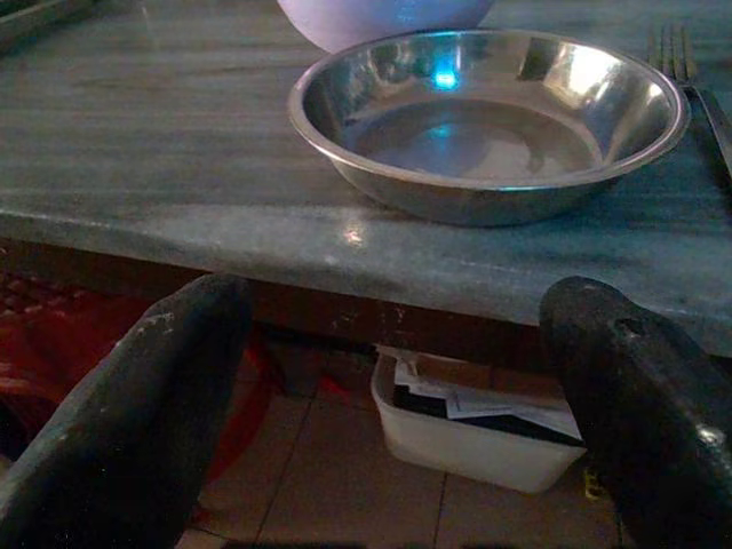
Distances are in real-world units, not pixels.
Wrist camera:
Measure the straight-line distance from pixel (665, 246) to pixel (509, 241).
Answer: 6 centimeters
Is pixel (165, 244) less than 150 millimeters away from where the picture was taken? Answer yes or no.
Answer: no
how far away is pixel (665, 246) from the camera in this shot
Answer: 17 centimeters
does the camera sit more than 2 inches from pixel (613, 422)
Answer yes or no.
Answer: yes
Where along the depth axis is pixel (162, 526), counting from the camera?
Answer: 7 centimeters
